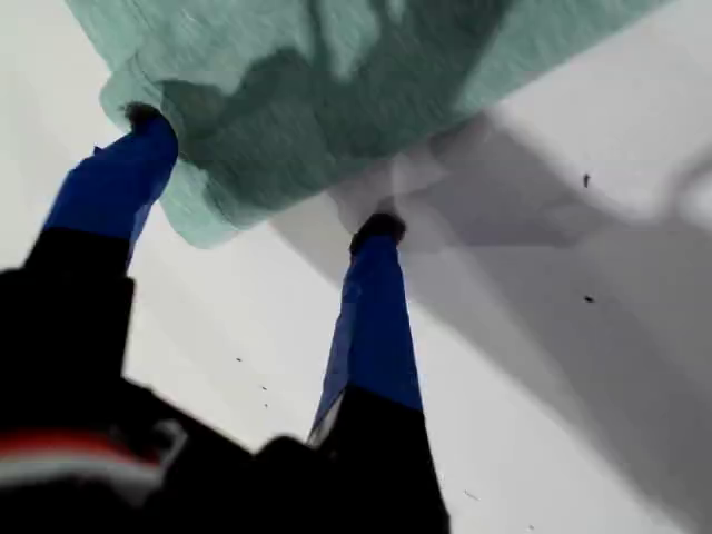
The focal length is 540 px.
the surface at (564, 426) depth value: 149 mm.
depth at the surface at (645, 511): 151 mm.
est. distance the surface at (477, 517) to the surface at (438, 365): 68 mm.
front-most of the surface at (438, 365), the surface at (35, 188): The surface at (438, 365).
